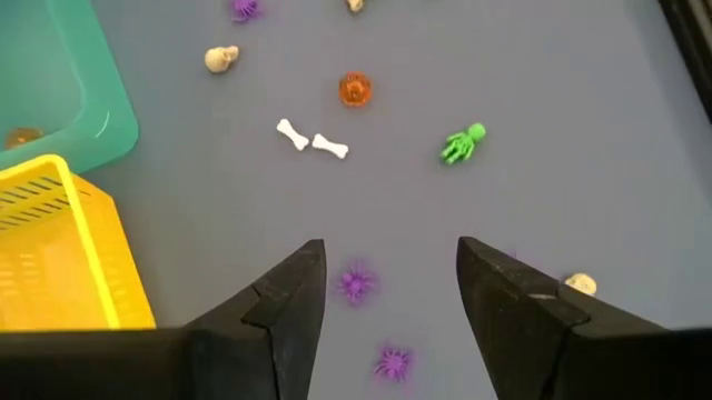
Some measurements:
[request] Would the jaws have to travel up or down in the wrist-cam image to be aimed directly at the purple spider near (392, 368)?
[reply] Down.
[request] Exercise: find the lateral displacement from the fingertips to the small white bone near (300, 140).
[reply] 4.8 cm to the left.
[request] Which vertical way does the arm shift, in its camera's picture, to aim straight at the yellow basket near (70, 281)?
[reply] Down.
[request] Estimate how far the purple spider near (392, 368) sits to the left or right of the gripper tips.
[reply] 1.5 cm to the right.
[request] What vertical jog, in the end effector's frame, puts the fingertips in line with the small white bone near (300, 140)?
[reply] 0.5 cm up.
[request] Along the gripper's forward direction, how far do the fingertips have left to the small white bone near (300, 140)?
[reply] Roughly 15.6 cm.
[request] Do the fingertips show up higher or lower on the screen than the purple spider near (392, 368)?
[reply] Higher.
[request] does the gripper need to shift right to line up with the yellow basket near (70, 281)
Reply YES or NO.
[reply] NO.
